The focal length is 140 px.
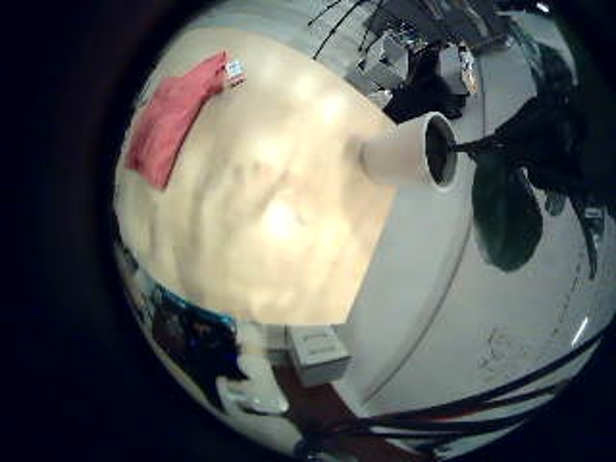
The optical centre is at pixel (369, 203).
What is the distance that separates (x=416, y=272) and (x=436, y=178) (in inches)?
25.06

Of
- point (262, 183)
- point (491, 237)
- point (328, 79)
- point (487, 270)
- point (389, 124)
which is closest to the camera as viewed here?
point (491, 237)

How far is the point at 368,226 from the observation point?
46.4cm

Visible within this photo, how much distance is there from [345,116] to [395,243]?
0.826 m

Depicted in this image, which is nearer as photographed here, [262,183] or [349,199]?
[262,183]

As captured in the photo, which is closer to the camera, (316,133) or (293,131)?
(293,131)

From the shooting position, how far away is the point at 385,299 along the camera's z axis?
0.853m

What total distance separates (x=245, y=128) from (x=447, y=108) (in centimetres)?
128.0

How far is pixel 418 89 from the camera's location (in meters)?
0.883

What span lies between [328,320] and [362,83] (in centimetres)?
157.2

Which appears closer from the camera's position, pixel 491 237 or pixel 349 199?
pixel 491 237

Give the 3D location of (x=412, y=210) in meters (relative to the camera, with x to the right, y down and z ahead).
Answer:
(0.291, 0.049, 0.944)

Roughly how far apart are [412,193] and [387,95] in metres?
0.699

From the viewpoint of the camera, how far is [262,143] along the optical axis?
0.866 feet

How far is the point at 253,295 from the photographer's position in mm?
273

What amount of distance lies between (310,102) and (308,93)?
3.0 centimetres

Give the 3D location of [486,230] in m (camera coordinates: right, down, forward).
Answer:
(0.093, 0.021, 0.094)

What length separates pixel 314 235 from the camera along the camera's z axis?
366mm

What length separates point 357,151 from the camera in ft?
1.332

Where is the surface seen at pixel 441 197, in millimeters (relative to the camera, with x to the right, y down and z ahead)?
(440, -38, 822)

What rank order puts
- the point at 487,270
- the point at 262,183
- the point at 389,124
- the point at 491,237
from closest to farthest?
the point at 491,237 → the point at 262,183 → the point at 389,124 → the point at 487,270

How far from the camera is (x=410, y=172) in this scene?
292 millimetres

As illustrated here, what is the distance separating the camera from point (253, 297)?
0.273 meters
